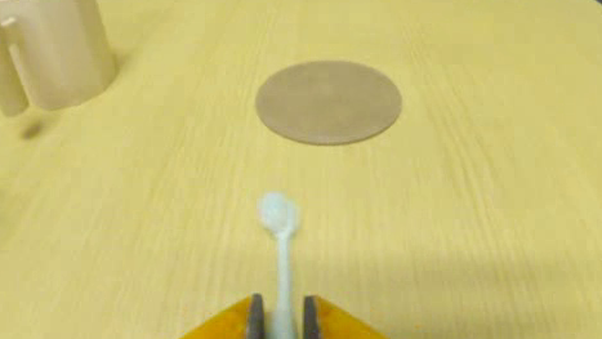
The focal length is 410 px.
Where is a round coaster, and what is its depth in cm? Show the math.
Pixel: (330, 101)
Opposite edges: (255, 103), (401, 103)
Apparent size = 401 - 255 = 146 px
True size ≈ 9.6 cm
Depth = focal length * true size / apparent size = 410 * 9.6 / 146 = 27.0 cm
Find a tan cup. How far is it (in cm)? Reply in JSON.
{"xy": [38, 30], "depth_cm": 23.7}
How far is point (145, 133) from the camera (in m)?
0.254
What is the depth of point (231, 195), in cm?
20.7
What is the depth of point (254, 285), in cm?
16.3
